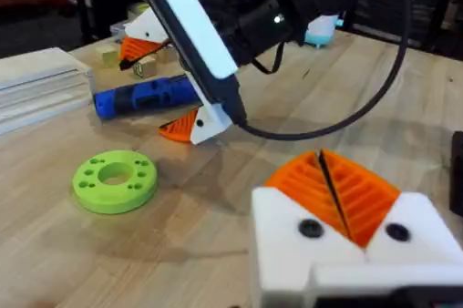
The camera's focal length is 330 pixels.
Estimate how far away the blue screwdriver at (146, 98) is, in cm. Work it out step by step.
Real size ~ 3.9 cm
Edge pixels: (143, 83), (148, 109)
Size in the image = sqrt((148 - 143)**2 + (109 - 83)**2) = 26 px
Depth = focal length * real size / size in the image = 330 * 3.9 / 26 = 49.5 cm
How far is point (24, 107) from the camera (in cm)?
46.4
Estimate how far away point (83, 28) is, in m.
2.631
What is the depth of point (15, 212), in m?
0.340
